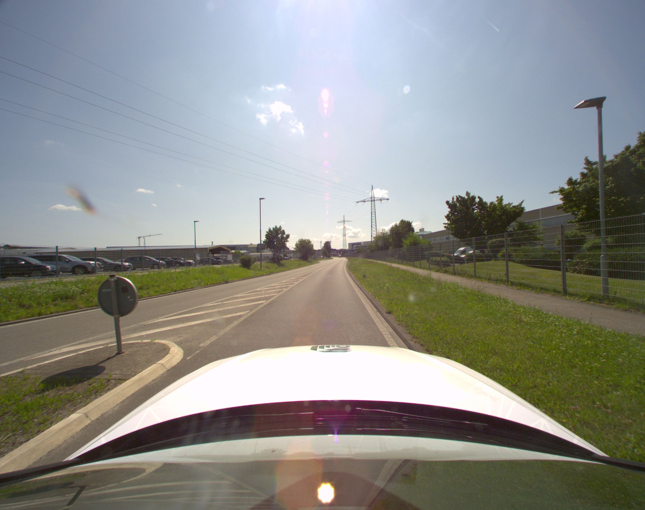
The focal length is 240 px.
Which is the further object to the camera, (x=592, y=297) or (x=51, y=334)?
(x=592, y=297)

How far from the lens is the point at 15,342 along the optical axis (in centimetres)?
465

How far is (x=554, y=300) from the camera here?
6.67 metres

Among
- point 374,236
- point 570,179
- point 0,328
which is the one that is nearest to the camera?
point 0,328

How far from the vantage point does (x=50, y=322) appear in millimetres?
6174

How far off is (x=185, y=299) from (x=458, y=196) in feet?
93.9

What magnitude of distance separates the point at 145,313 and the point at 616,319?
1122cm

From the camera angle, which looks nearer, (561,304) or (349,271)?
(561,304)

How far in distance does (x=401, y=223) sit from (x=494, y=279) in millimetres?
46985

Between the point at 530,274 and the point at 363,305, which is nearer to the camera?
the point at 363,305

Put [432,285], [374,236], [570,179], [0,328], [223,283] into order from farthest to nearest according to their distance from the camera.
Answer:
[374,236] → [570,179] → [223,283] → [432,285] → [0,328]

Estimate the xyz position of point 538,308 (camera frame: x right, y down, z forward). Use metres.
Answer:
(5.11, 1.31, 5.85)

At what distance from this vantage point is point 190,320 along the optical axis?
6.15 m

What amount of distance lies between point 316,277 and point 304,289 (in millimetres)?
6594

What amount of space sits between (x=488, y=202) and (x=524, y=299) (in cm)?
2793

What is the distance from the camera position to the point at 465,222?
2784 centimetres

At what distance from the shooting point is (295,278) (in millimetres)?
17307

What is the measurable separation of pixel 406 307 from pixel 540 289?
5.31 metres

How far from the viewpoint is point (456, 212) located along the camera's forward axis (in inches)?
1133

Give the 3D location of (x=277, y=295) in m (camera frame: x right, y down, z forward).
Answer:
(-1.99, 1.64, 9.60)

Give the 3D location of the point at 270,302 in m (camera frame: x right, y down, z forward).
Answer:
(-1.92, 1.64, 8.22)

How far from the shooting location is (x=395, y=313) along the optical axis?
5.75 meters

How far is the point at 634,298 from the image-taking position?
5763 millimetres
